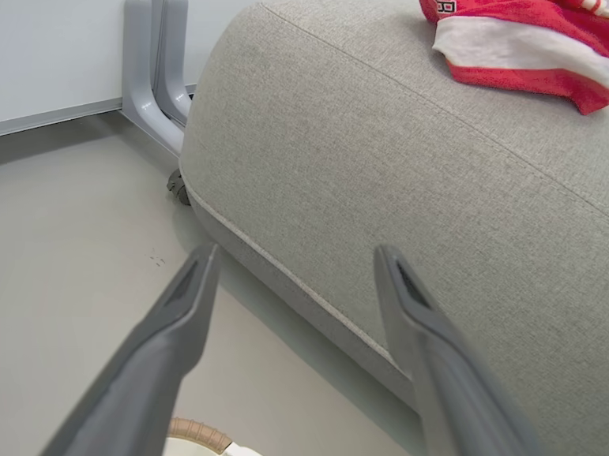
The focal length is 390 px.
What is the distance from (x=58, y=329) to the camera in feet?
1.271

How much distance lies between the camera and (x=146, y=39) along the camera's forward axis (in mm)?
546

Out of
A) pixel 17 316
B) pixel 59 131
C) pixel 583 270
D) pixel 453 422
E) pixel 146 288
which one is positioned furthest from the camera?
pixel 59 131

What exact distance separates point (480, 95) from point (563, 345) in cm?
19.5

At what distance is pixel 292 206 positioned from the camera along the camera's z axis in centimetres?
36.0

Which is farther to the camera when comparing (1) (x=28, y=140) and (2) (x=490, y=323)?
(1) (x=28, y=140)

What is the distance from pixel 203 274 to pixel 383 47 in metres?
0.291

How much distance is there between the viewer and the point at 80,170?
1.822 feet

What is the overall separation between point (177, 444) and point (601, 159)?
1.164 ft

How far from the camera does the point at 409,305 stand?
0.083 meters

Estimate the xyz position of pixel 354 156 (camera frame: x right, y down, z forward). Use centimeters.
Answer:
(4.0, -5.7, 31.2)

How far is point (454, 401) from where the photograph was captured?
66mm

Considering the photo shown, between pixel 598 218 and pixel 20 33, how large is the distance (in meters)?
0.590

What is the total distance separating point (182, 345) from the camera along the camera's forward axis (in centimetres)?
7.8

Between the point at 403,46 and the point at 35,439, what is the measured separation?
1.519 feet

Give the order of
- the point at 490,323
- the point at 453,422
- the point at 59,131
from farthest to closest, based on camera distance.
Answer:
the point at 59,131, the point at 490,323, the point at 453,422

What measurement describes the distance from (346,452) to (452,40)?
0.407 metres

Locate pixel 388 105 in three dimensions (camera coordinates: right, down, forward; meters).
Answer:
(0.065, -0.095, 0.303)

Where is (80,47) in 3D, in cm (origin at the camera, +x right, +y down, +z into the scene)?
(-29.5, -23.9, 49.1)

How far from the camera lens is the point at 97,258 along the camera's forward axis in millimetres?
463

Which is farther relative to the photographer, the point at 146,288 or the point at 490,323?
the point at 146,288

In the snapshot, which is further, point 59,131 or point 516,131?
point 59,131

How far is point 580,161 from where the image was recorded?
0.280 m
